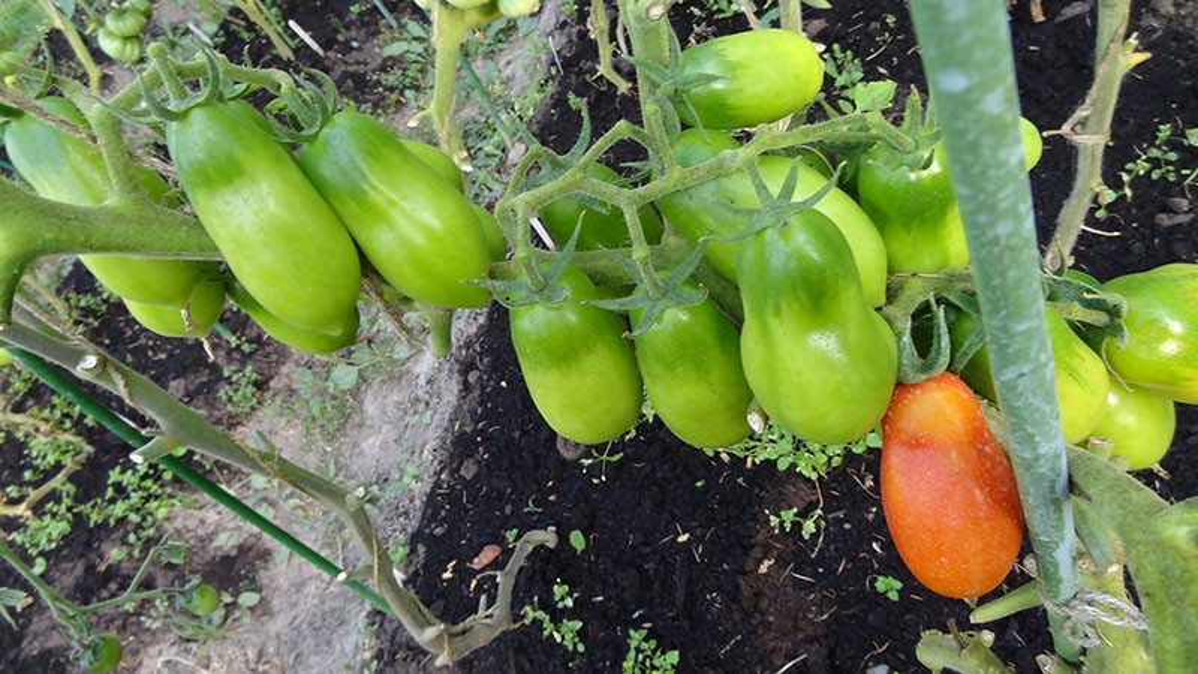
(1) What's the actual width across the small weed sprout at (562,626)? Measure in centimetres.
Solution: That'd be about 3.0 centimetres.
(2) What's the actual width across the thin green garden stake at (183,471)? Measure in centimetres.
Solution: That'd be about 0.7 centimetres.
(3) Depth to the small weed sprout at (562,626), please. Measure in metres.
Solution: The camera is 0.698 metres from the small weed sprout at (562,626).
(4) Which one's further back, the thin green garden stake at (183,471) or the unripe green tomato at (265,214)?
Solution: I'd go with the thin green garden stake.
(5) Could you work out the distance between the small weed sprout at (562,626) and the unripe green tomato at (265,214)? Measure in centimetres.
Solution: It's about 45.5 centimetres.
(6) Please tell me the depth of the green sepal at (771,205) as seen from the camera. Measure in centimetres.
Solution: Estimated at 31.2 centimetres.
